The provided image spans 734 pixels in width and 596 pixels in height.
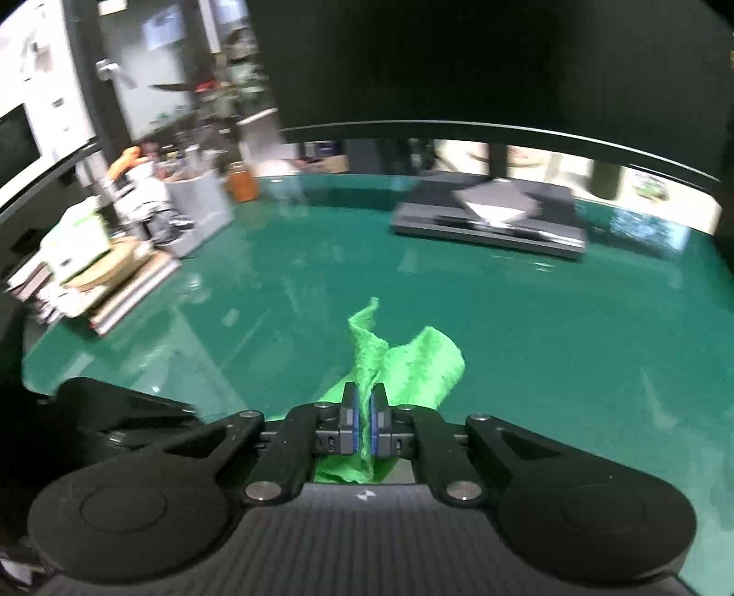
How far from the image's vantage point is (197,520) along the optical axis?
0.142ft

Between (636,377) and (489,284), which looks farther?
(489,284)

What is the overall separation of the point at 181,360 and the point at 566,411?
33.0 centimetres

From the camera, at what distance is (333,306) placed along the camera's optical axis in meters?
0.314

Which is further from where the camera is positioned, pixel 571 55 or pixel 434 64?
pixel 434 64

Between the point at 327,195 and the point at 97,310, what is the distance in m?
0.368

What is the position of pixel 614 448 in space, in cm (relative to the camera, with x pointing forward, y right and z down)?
(17.2, 17.0, 9.2)

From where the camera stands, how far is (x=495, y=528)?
1.80 inches

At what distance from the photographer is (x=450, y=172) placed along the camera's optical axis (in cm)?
45.9

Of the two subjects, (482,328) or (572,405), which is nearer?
(572,405)

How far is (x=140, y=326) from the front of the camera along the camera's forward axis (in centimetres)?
33.9

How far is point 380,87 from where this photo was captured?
0.304 meters

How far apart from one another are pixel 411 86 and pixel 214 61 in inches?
18.53

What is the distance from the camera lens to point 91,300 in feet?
1.004

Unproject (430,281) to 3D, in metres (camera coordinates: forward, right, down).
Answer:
(0.318, 0.061, -0.030)

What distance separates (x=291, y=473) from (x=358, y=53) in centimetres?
37.6

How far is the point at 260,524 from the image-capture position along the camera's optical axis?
4.6 centimetres
